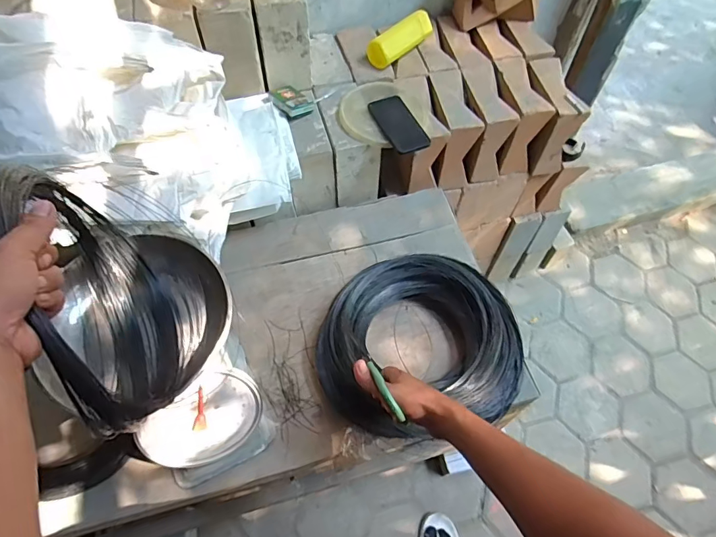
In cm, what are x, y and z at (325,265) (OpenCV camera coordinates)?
(-7.0, -0.6, 95.9)

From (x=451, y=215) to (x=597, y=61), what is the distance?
86.9cm

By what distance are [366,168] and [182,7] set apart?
1.541ft

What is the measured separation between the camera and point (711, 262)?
1.86 meters

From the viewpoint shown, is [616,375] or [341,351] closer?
[341,351]

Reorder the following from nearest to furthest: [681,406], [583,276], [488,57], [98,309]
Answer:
[98,309] < [488,57] < [681,406] < [583,276]

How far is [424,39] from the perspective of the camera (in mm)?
1116

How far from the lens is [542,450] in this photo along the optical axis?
1.44 meters

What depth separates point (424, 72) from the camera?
109.0 cm

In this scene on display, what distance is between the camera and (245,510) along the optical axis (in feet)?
4.31

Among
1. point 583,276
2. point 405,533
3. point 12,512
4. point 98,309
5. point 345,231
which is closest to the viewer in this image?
point 12,512

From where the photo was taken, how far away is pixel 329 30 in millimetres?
1185

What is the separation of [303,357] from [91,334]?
0.36m

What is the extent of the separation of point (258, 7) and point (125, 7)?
24.5 cm

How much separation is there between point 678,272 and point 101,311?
6.695ft

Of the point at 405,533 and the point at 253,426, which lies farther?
the point at 405,533

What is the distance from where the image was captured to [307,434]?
2.571 ft

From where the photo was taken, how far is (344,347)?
782mm

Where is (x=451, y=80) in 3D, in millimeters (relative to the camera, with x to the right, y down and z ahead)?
(224, -451, 1075)

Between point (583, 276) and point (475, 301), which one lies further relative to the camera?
point (583, 276)

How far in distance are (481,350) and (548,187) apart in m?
0.70

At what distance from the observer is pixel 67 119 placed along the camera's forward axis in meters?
0.77

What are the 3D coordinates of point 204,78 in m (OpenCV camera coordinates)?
(-0.277, -0.343, 0.811)
